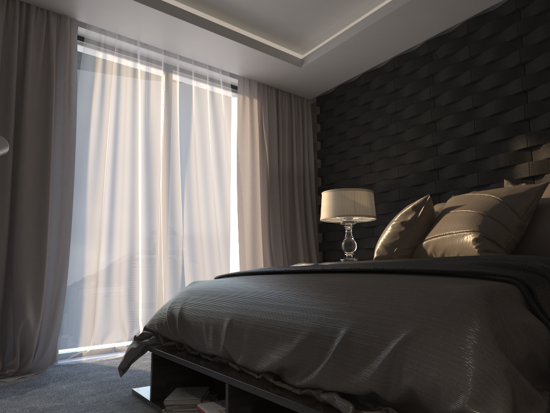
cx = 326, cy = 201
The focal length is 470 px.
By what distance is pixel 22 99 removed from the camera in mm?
3259

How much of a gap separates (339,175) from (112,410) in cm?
316

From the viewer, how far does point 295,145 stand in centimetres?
500

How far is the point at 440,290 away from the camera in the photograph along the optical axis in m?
1.14

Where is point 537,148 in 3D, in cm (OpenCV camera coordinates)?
(140, -36, 315)

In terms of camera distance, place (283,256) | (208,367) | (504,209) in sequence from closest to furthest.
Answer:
(208,367) → (504,209) → (283,256)

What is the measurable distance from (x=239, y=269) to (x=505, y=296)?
11.7 ft

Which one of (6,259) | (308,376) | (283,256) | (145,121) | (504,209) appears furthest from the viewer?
(283,256)

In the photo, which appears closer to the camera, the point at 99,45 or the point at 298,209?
the point at 99,45

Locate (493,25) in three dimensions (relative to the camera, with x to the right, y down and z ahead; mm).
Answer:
(1218, -1283, 3443)

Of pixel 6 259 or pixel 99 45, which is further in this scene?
pixel 99 45

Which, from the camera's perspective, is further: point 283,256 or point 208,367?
point 283,256

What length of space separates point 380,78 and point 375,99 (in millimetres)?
196

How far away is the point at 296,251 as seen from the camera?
15.8 feet

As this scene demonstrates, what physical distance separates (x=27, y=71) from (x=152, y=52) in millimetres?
1037

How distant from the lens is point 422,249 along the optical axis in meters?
2.48

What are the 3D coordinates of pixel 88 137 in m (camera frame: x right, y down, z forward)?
(-1.80, -0.48, 3.56)

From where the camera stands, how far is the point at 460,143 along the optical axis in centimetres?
362

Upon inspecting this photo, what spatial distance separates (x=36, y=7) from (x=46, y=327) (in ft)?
7.36

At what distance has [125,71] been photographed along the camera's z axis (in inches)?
150

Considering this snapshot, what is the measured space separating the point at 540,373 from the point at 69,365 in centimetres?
314

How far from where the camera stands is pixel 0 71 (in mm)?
3159

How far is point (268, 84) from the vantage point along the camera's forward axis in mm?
4853
